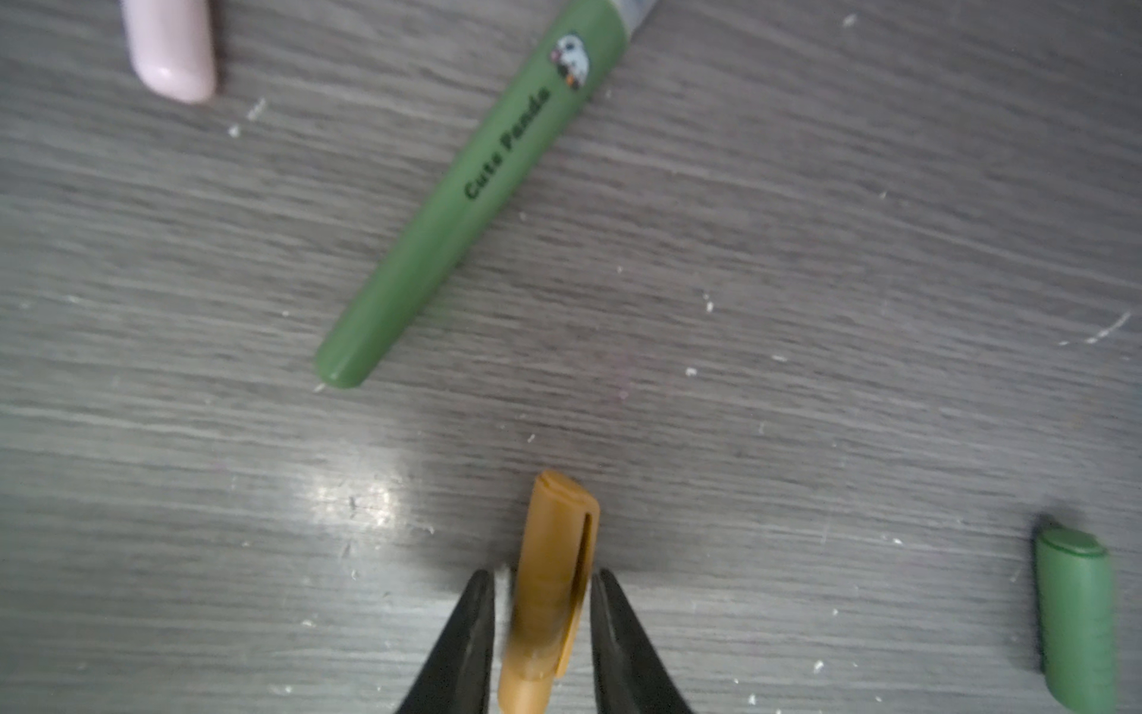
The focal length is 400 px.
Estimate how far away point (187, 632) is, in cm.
9.5
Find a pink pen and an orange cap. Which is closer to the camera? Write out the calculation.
Pink pen: at (168, 25), depth ≈ 6.3 cm
Orange cap: at (561, 531), depth ≈ 8.5 cm
Compare the depths: 6.3 < 8.5
Closer to the camera: pink pen
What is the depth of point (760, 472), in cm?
9.8
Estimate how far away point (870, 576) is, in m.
0.108
